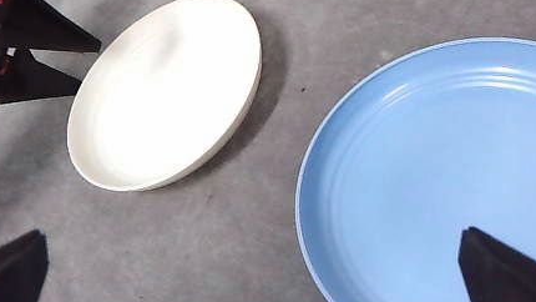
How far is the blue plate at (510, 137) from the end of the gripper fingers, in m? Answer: 0.264
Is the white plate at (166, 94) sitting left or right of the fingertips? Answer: left
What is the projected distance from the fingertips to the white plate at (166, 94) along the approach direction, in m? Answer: 0.378
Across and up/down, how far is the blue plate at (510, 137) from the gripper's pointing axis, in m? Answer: 0.153 right / 0.065 down
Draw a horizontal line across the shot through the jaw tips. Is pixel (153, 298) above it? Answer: no
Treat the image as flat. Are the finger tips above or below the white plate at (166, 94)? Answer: below
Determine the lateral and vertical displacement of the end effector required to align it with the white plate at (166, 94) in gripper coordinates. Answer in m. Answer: 0.079 left / 0.098 down
